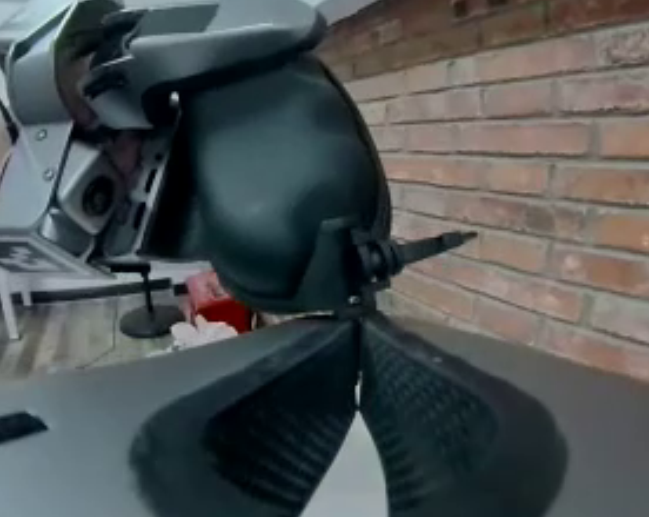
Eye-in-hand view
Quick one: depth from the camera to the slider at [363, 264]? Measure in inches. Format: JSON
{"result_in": 4}
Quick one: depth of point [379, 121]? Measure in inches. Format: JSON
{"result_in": 28}
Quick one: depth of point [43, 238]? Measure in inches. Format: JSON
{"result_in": 5}
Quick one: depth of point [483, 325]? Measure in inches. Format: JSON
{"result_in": 23}
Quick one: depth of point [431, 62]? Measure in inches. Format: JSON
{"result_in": 22}
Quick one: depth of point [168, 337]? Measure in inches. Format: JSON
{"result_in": 83}
